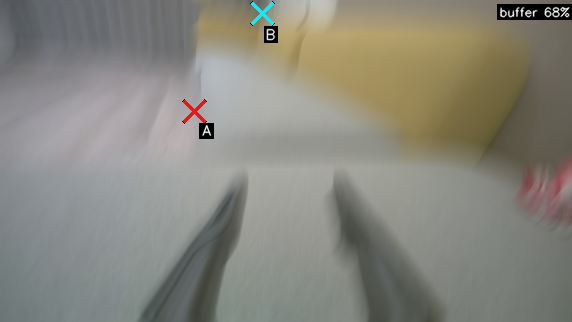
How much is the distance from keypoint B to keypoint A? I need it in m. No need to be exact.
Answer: 2.4 metres
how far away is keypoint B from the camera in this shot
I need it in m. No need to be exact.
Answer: 3.1 metres
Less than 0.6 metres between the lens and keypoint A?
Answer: no
